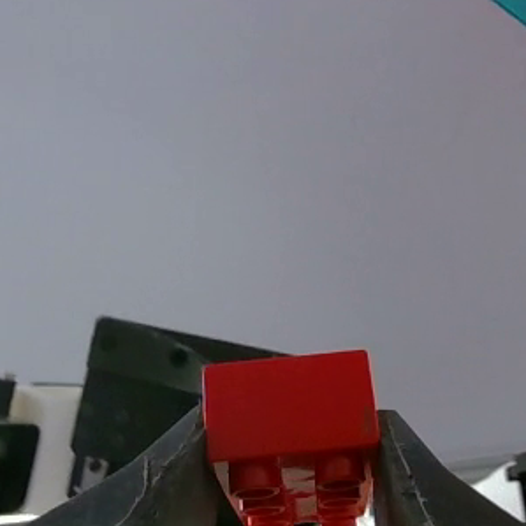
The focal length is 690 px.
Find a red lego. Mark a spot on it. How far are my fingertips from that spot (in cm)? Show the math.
Where the fingertips would meet: pixel (297, 421), depth ≈ 14.9 cm
Red lego: pixel (294, 435), depth ≈ 12.2 cm
Forward = object depth − fingertip depth = 12.2 − 14.9 = -2.7 cm
Right of the fingertips ≈ 0.0 cm
Down from the fingertips ≈ -0.1 cm
Distance = √(forward² + right² + down²) = √((-2.7)² + 0.0² + (-0.1)²) = 2.7 cm
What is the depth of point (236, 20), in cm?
60.7
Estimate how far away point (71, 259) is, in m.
0.778
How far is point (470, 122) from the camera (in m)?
0.647
